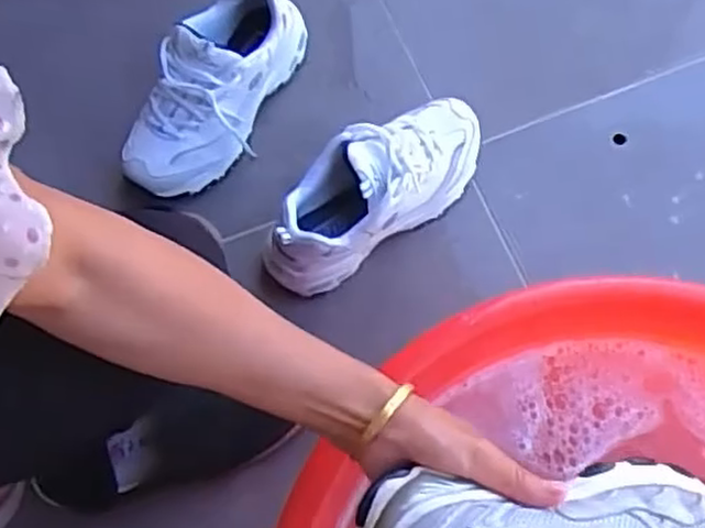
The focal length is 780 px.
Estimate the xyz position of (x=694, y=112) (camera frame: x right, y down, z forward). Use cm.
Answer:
(35.5, -15.7, 81.5)

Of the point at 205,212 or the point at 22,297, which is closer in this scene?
the point at 22,297

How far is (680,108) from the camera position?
0.82m

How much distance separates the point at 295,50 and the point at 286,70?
0.02 meters

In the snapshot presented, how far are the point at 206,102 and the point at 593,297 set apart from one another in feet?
1.28

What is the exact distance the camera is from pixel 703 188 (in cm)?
79.3

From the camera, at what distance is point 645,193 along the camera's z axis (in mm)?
793

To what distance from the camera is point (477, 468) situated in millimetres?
464

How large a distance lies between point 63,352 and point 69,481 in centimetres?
11.7

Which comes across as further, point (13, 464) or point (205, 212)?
point (205, 212)

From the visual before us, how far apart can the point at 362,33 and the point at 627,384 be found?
46.1 cm

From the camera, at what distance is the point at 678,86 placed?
0.83 meters

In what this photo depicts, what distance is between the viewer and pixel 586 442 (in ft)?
2.02

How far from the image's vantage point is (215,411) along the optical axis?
68.9cm

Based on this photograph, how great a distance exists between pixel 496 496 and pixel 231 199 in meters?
0.44

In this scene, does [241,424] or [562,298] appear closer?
[562,298]

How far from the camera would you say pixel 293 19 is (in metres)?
0.78

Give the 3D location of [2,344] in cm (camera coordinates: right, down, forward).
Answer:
(-29.5, 6.8, 65.1)

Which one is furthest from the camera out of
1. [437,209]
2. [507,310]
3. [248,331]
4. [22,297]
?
[437,209]

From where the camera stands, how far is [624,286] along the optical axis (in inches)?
23.43

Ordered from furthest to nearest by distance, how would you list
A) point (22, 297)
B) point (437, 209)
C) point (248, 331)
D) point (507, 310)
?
point (437, 209), point (507, 310), point (248, 331), point (22, 297)

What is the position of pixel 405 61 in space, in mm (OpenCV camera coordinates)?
(57, -218, 836)

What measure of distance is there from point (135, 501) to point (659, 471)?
433mm
